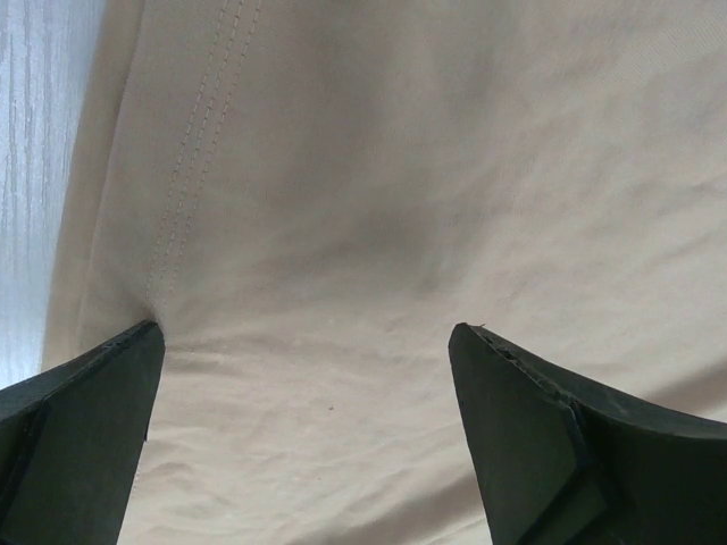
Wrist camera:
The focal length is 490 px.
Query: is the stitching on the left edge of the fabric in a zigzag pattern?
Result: no, it runs in straight lines
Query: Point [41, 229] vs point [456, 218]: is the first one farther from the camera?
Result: No.
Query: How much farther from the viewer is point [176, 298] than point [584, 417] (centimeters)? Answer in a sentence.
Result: The additional distance from the camera to point [176, 298], beyond point [584, 417], is 6.1 centimetres.
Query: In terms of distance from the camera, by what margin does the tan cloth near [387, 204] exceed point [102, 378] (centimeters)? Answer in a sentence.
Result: In this image, the tan cloth near [387, 204] is behind point [102, 378] by roughly 4.3 centimetres.
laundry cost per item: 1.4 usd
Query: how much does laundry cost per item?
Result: it costs 1.4 usd per item.
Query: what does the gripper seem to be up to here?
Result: it looks like it's handling a piece of fabric, maybe to fold or straighten it.
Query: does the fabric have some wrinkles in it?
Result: yes, it's a bit wrinkled.
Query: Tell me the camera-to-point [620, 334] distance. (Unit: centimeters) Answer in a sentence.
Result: The estimated depth of point [620, 334] from the camera is 20.5 centimetres.
